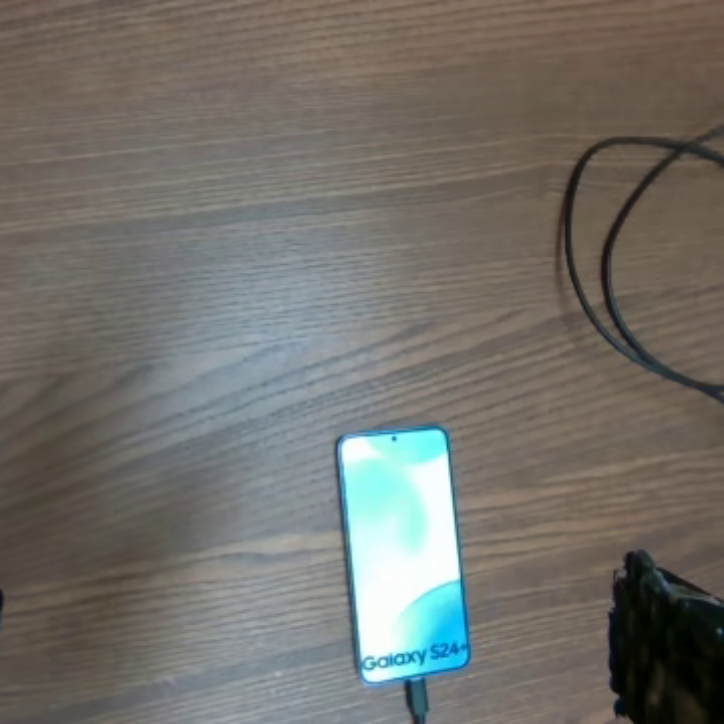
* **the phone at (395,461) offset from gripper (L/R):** Right: 5.5 centimetres.
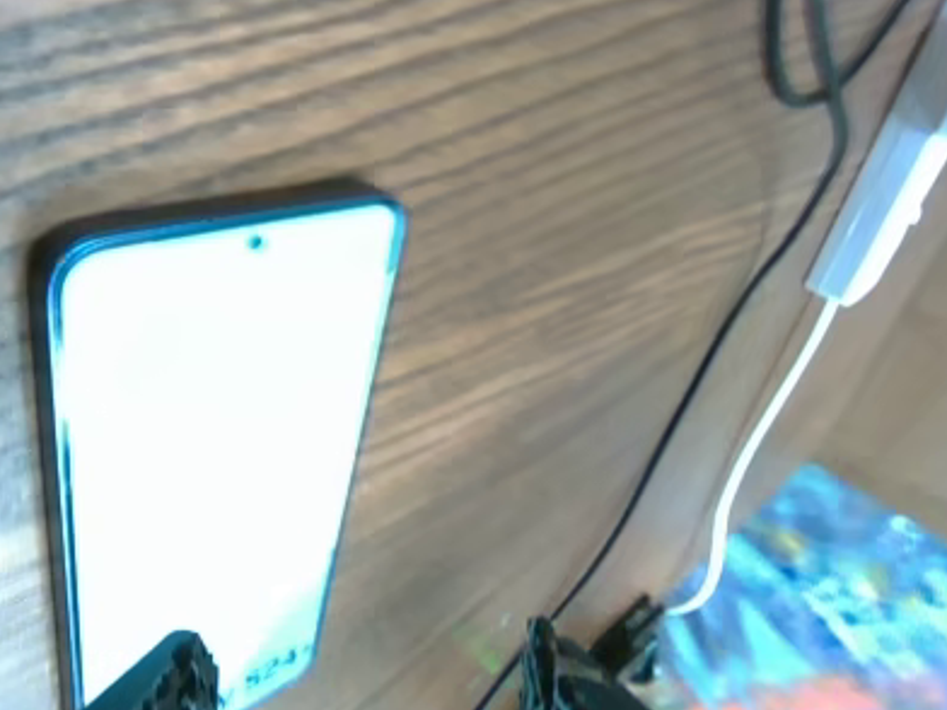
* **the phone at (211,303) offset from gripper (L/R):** Left: 2.9 centimetres.
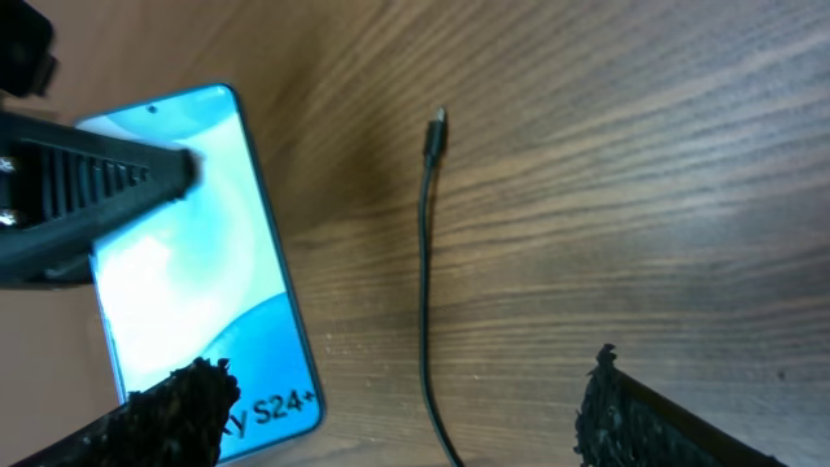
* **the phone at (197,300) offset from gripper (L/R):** Left: 8.9 centimetres.
